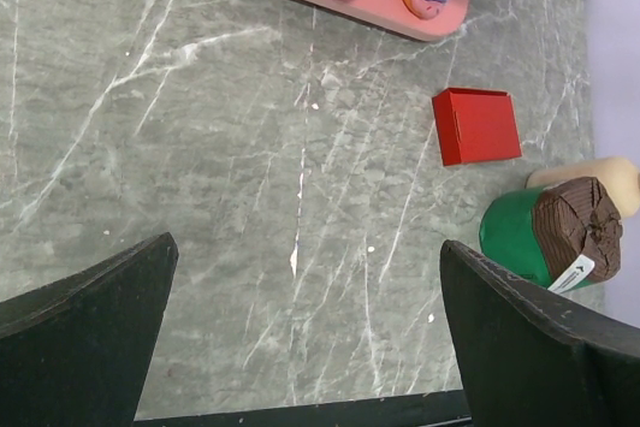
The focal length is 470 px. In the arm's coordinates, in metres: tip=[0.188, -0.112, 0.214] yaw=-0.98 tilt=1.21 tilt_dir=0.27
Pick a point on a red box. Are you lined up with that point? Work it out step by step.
Red box: at (474, 119)
Where the gripper would land if it went straight down: (114, 268)
Gap right in the image ≈ 0.363 m
Gap up in the image ≈ 0.180 m
Image right, in the arm's axes = (cos(yaw), sin(yaw)) = (cos(-0.98), sin(-0.98)) = (0.557, -0.830)
Image up, in the arm's axes = (-sin(yaw), cos(yaw)) = (0.830, 0.557)
Move = gap right × image right + gap up × image up = 0.363 × (0.557, -0.830) + 0.180 × (0.830, 0.557) = (0.352, -0.201) m
Target = tip + move = (0.188, -0.112) + (0.352, -0.201) = (0.540, -0.313) m
Length of the move = √(0.352² + (-0.201)²) = 0.405 m
Lined up (within 0.02 m)? 0.405 ≥ 0.02, so no
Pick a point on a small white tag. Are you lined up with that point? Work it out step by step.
Small white tag: at (584, 264)
Where the gripper would land if it went straight down: (114, 268)
Gap right in the image ≈ 0.409 m
Gap up in the image ≈ 0.015 m
Image right, in the arm's axes = (cos(yaw), sin(yaw)) = (cos(-0.98), sin(-0.98)) = (0.557, -0.830)
Image up, in the arm's axes = (-sin(yaw), cos(yaw)) = (0.830, 0.557)
Move = gap right × image right + gap up × image up = 0.409 × (0.557, -0.830) + 0.015 × (0.830, 0.557) = (0.240, -0.331) m
Target = tip + move = (0.188, -0.112) + (0.240, -0.331) = (0.428, -0.443) m
Length of the move = √(0.240² + (-0.331)²) = 0.409 m
Lined up (within 0.02 m)? 0.409 ≥ 0.02, so no
